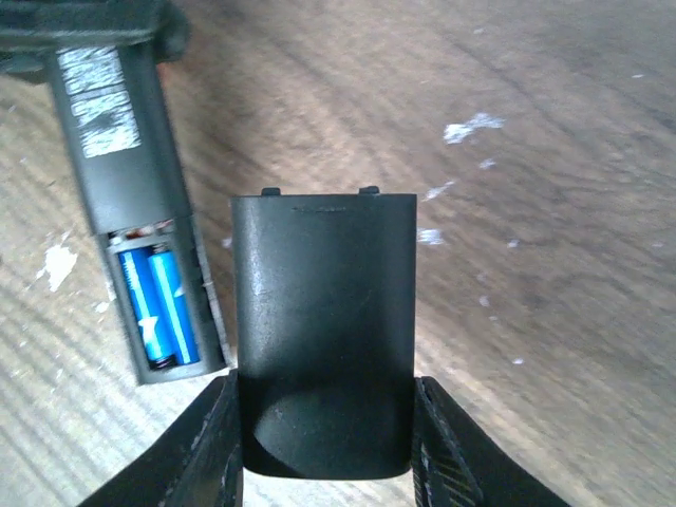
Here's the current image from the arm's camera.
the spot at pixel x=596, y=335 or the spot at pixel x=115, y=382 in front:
spot at pixel x=596, y=335
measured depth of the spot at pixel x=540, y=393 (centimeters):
15.1
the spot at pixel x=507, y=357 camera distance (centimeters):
15.5
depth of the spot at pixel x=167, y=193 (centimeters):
14.8
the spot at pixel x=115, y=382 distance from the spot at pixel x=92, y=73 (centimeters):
13.0
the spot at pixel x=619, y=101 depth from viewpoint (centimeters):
15.5
